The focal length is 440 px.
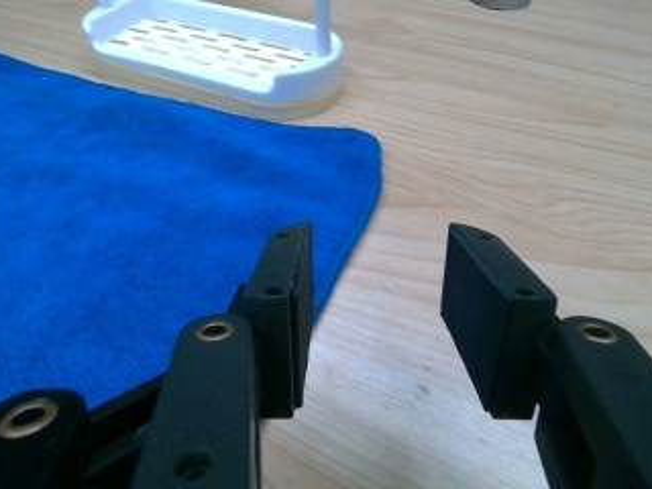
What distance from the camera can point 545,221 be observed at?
0.185m

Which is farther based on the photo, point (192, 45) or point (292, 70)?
point (192, 45)

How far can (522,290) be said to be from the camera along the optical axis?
0.074 meters

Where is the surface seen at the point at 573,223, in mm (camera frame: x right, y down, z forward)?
(105, -9, 184)

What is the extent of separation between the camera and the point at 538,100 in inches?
9.67

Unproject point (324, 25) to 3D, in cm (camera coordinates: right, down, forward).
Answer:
(0.0, -10.9, 22.0)

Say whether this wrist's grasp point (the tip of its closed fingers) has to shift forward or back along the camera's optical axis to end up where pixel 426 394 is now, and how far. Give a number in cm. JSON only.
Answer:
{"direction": "forward", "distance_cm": 2.6}

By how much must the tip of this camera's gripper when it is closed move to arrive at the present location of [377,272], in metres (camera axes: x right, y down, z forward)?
(0.007, 0.004, 0.059)

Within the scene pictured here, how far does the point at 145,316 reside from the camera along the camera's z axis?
16.0cm

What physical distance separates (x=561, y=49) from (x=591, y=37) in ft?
0.107

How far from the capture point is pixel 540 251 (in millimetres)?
174

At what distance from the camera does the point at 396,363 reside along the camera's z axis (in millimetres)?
146

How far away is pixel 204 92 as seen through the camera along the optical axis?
246 mm

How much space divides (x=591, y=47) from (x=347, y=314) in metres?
0.264

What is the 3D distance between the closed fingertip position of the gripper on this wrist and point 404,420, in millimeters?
53

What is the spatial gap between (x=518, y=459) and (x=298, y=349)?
0.289 ft

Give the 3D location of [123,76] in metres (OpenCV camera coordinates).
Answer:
(-0.120, -0.100, 0.267)

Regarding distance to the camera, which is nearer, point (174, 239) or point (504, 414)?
point (504, 414)

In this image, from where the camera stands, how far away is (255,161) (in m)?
0.208

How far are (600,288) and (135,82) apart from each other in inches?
10.31

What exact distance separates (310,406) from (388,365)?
0.093ft

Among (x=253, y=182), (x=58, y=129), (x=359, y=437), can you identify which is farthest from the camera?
(x=58, y=129)

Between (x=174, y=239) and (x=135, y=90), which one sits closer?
(x=174, y=239)

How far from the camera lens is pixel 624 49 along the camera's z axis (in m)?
0.284

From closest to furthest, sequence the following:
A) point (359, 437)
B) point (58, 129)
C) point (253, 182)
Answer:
point (359, 437) < point (253, 182) < point (58, 129)

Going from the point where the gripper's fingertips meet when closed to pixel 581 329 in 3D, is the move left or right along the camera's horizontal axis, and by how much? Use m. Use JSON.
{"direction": "right", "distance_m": 0.027}

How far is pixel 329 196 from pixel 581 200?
4.44 inches
